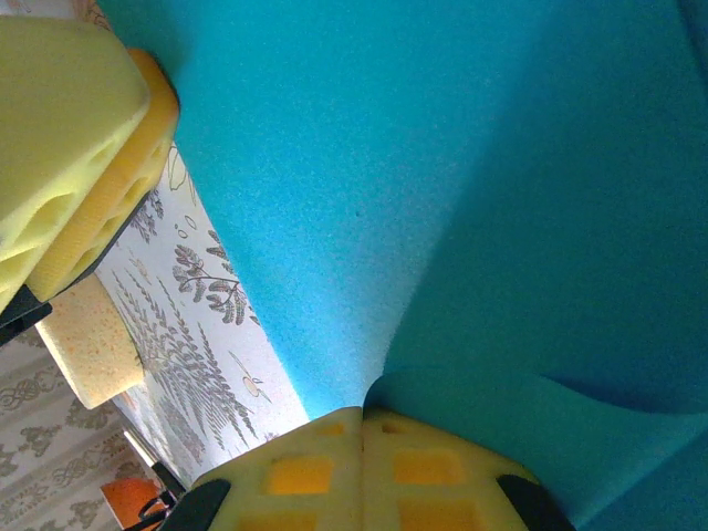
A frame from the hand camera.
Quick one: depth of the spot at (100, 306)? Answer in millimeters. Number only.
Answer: 250
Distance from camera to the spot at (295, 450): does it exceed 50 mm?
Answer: yes
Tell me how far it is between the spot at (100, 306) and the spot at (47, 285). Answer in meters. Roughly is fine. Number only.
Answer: 0.16
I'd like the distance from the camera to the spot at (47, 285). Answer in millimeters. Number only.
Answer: 106
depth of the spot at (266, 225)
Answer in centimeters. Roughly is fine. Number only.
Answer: 9
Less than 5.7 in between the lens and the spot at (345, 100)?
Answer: yes
